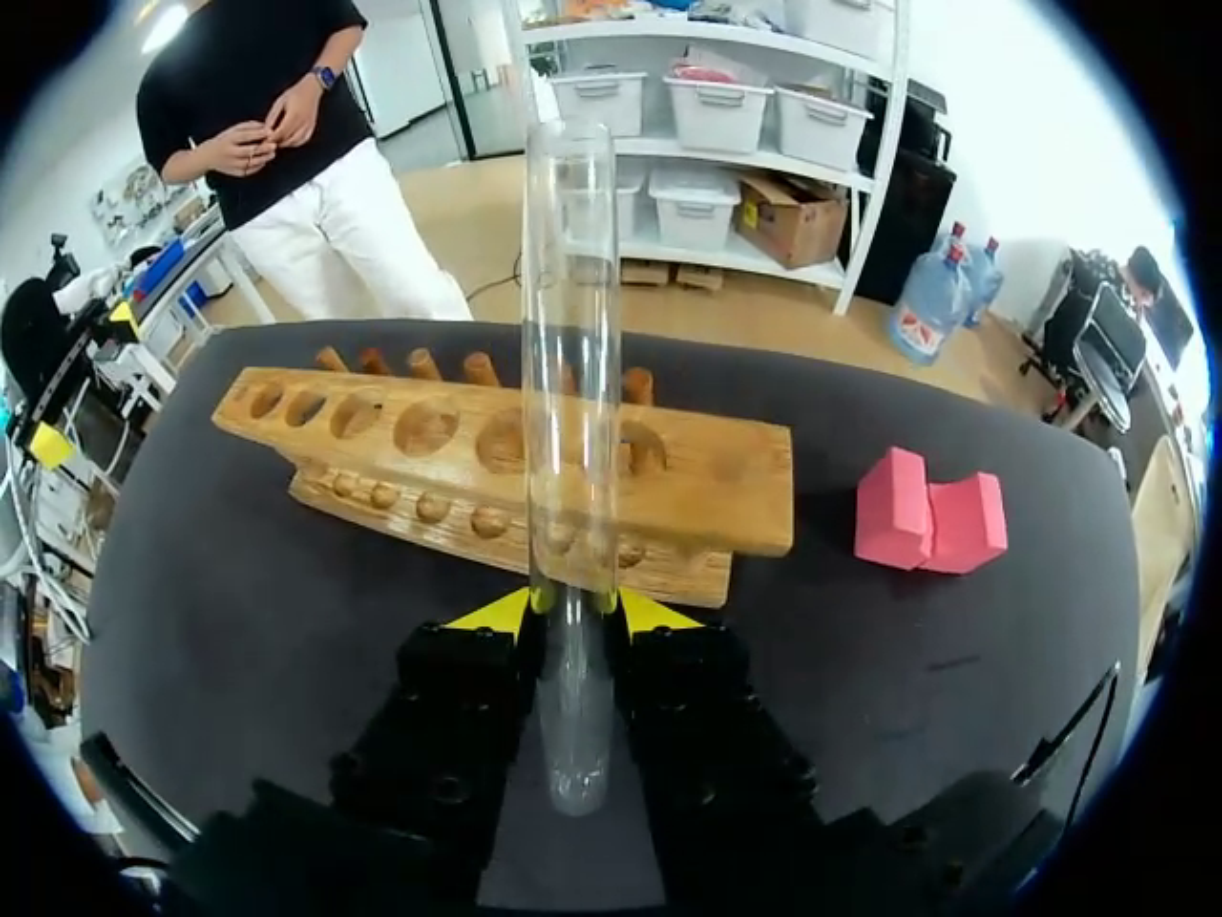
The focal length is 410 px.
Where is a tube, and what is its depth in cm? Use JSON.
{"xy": [569, 253], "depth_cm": 8.6}
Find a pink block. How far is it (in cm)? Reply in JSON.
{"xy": [892, 501], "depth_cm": 13.6}
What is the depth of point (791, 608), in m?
0.152
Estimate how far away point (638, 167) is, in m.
1.277
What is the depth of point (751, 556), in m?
0.166
